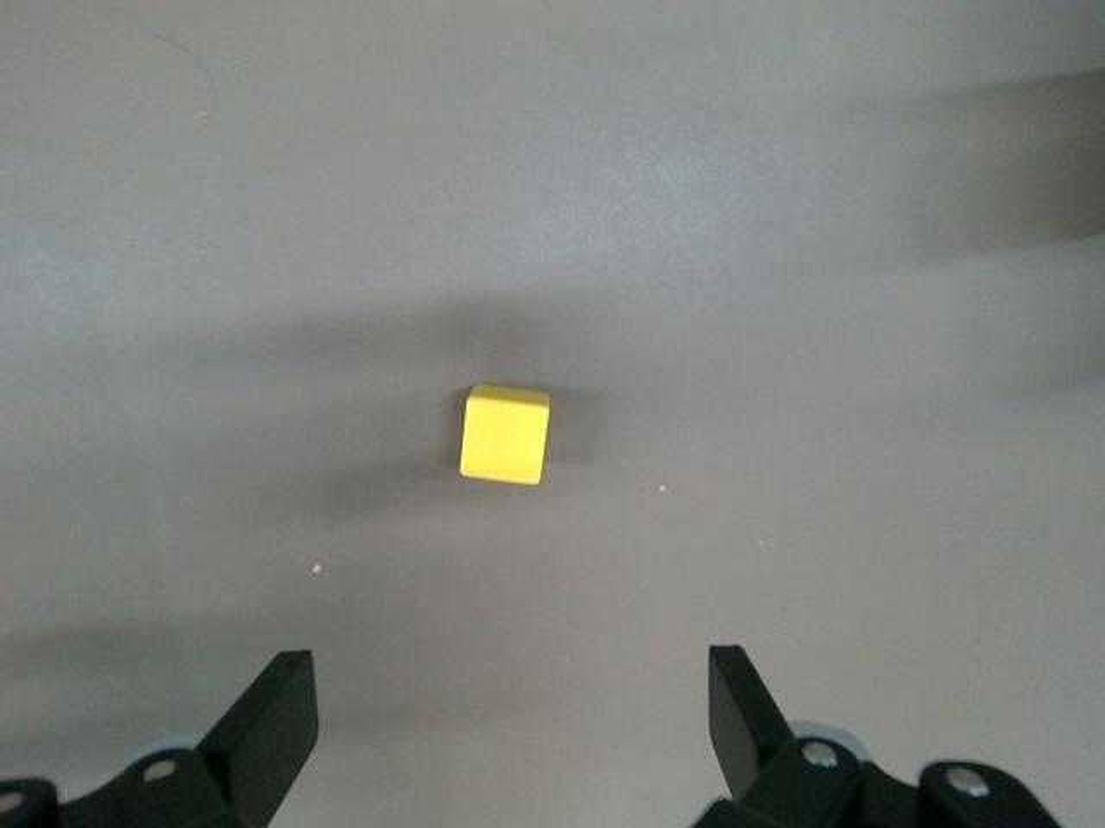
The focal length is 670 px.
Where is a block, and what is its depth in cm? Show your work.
Pixel: (505, 418)
Edge pixels: (465, 430), (544, 438)
Size in pixels = √((544 - 465)² + (438 - 430)²) = 79 px
Actual size ≈ 4.7 cm
Depth = focal length × actual size / size in pixels = 670 × 4.7 / 79 = 39.9 cm
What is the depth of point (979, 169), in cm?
41.3
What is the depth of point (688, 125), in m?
0.404
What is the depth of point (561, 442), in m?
0.448
